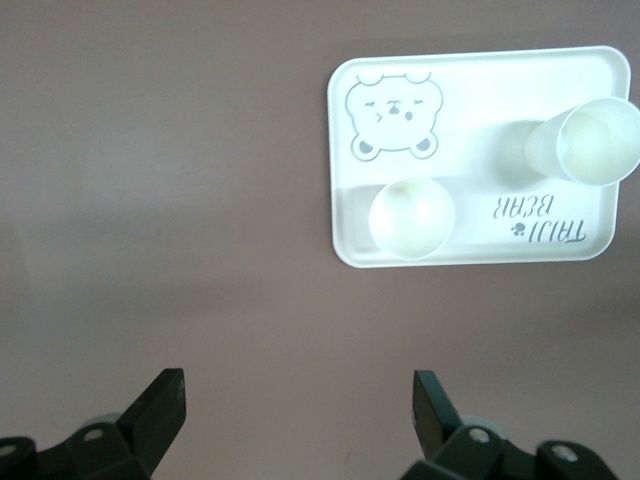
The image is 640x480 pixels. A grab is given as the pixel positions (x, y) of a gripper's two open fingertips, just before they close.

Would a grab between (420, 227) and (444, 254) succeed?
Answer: Yes

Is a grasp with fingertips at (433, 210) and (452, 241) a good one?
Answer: Yes

